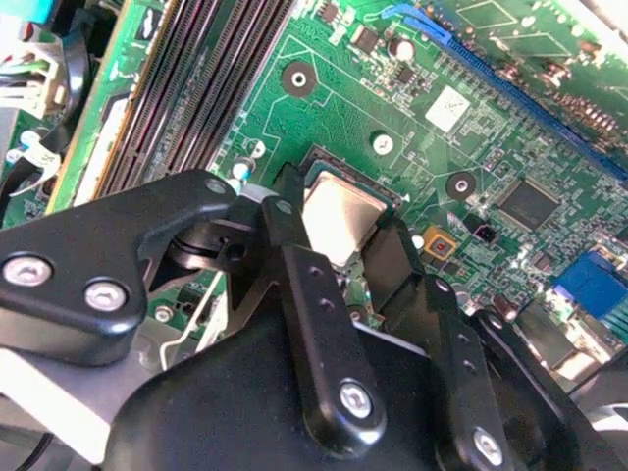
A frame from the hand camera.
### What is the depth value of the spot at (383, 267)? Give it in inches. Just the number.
5.5

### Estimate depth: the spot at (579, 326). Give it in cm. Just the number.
17.6

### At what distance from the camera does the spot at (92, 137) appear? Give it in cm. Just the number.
11.5

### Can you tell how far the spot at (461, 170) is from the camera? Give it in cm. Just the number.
15.3

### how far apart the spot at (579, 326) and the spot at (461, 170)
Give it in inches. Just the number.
3.8

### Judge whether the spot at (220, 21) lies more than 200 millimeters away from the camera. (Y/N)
N

